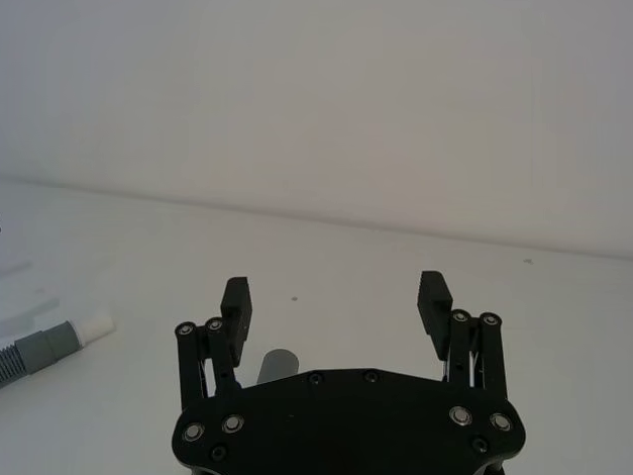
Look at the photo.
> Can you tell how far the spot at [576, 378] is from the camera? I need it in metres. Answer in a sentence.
From the lens, the spot at [576, 378] is about 0.303 metres away.
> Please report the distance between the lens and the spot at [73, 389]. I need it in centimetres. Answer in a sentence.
The depth of the spot at [73, 389] is 27.8 centimetres.
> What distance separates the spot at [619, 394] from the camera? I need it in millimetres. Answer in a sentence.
Measured from the camera, the spot at [619, 394] is 294 millimetres away.
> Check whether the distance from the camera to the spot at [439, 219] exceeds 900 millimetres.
No.
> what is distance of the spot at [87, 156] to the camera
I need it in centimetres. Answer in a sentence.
In camera coordinates, the spot at [87, 156] has a depth of 54.5 centimetres.
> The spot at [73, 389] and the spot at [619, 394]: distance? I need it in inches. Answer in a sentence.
The spot at [619, 394] lies at a distance from the spot at [73, 389] of about 15.7 inches.
